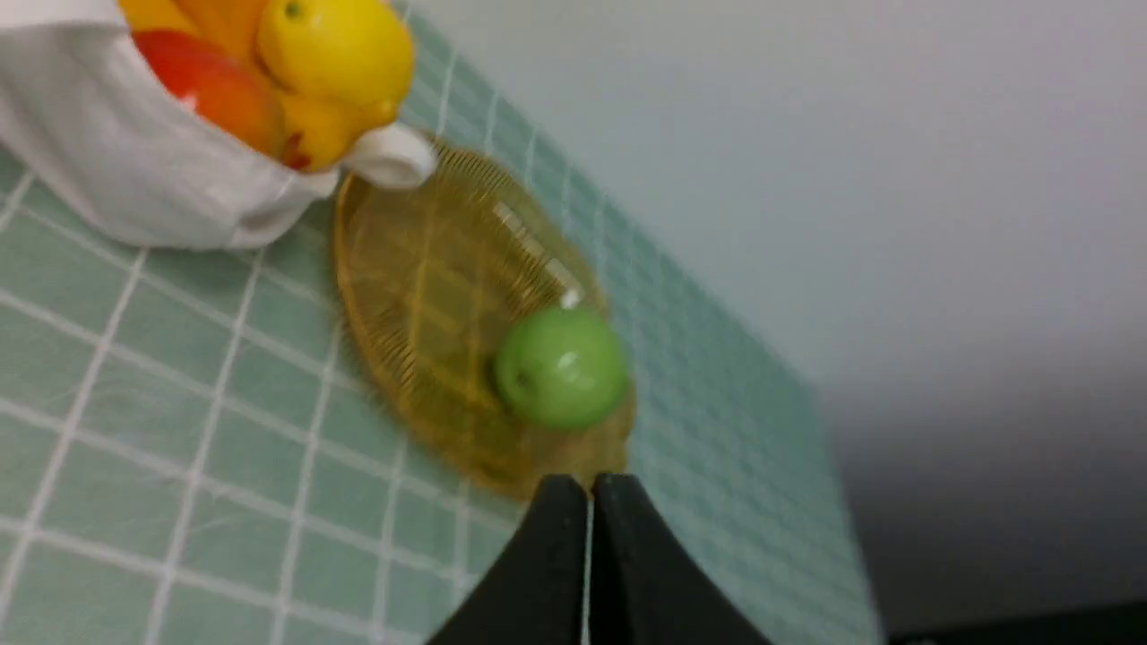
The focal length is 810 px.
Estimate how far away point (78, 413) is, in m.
0.271
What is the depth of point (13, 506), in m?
0.248
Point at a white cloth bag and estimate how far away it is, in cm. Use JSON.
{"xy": [134, 170], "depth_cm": 27.2}
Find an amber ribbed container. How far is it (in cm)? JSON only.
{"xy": [421, 296], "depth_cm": 40.7}
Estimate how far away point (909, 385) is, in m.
0.853
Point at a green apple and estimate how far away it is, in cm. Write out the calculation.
Position in the image: (561, 367)
Opposite edges: (497, 390), (622, 350)
Size in the image = sqrt((622 - 497)^2 + (390 - 350)^2) = 131 px
Real size ≈ 6.7 cm
Depth = focal length * real size / size in the image = 810 * 6.7 / 131 = 41.4 cm
